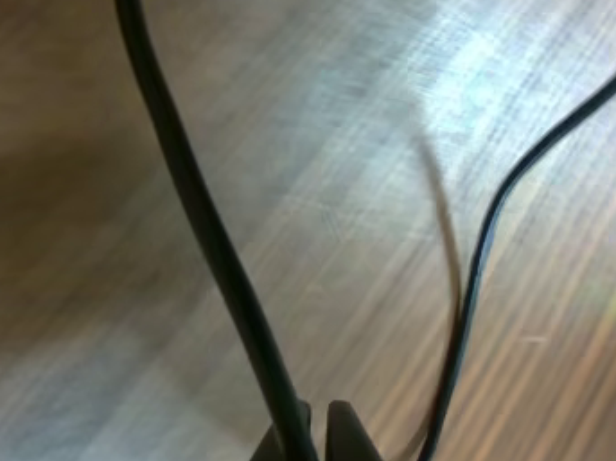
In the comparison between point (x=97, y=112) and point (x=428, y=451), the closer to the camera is point (x=97, y=112).
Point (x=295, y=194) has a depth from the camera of 12.7 cm.
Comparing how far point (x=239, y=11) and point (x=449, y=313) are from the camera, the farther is point (x=449, y=313).
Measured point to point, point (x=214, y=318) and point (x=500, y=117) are 9.7 cm apart.
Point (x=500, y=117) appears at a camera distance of 16.1 cm.
